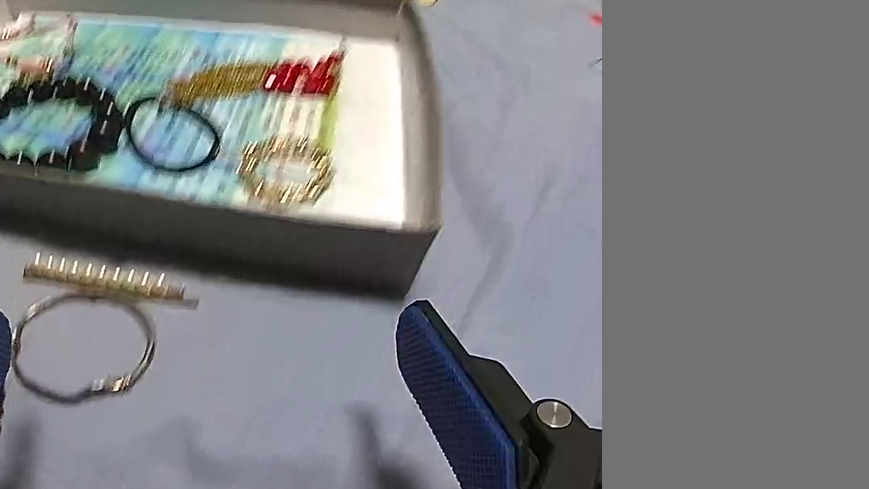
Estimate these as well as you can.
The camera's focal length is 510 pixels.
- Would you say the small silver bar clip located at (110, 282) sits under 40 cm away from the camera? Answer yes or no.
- yes
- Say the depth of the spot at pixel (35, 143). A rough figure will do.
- 22 cm
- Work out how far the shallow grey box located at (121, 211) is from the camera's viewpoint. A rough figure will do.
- 17 cm
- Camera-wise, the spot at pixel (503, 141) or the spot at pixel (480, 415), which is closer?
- the spot at pixel (480, 415)
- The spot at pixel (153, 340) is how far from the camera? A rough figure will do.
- 16 cm
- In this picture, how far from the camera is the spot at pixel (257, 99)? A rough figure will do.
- 26 cm
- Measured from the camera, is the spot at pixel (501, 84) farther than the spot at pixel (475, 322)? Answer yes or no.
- yes
